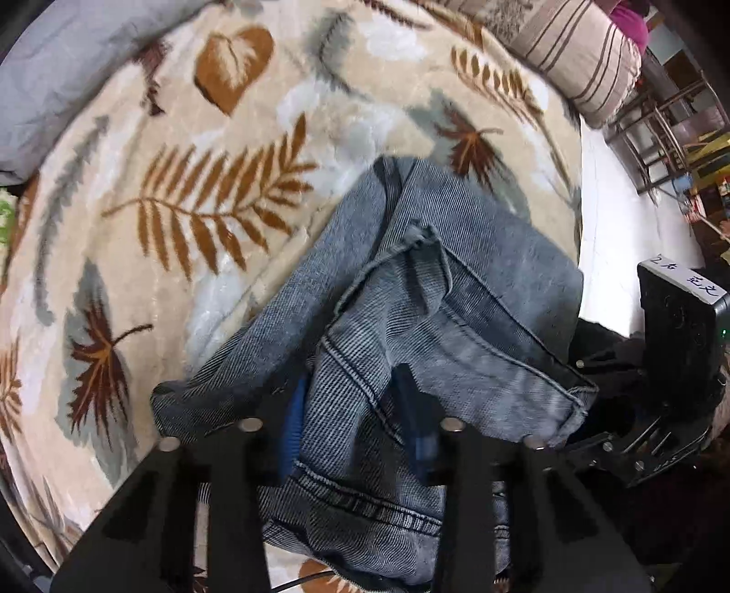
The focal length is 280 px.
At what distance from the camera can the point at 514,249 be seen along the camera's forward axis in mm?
164

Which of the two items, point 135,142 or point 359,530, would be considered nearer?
point 359,530

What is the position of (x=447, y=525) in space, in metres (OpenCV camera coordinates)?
(0.021, 0.050, 0.045)

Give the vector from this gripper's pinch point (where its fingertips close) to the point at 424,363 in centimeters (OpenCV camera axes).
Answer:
(3.7, -0.1, 0.9)

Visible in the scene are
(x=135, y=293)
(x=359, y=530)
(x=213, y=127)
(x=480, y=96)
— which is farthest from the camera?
(x=480, y=96)

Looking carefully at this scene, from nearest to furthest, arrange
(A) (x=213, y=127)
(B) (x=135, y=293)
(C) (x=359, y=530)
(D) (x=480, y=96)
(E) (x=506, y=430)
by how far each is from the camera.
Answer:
(C) (x=359, y=530) → (E) (x=506, y=430) → (B) (x=135, y=293) → (A) (x=213, y=127) → (D) (x=480, y=96)

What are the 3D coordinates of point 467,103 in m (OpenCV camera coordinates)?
(0.123, -0.208, 0.228)

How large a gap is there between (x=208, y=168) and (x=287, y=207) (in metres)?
0.078

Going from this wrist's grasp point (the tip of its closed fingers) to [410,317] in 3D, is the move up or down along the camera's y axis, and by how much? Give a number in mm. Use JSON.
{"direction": "up", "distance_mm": 25}

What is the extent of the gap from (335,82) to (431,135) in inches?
3.90

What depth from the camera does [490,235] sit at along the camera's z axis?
162mm

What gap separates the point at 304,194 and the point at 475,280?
12.5 cm

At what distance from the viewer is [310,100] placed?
0.195 metres

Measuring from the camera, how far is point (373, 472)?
10.5 cm

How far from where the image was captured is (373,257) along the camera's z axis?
0.149 meters

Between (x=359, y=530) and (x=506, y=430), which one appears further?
(x=506, y=430)

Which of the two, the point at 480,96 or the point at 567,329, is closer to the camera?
the point at 567,329

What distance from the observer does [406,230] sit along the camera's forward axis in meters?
0.148

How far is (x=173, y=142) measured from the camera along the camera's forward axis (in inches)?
7.04

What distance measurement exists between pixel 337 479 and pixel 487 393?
0.094 metres

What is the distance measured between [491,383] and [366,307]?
0.286 feet

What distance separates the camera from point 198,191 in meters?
0.177

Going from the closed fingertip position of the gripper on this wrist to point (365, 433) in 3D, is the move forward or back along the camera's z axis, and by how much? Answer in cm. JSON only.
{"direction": "back", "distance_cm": 2.0}

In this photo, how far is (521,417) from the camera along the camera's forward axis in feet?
0.444

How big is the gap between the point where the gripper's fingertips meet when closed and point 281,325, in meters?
0.041

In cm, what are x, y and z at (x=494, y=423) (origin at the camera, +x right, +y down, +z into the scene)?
(8.0, 7.1, 13.4)

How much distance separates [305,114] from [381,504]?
265 mm
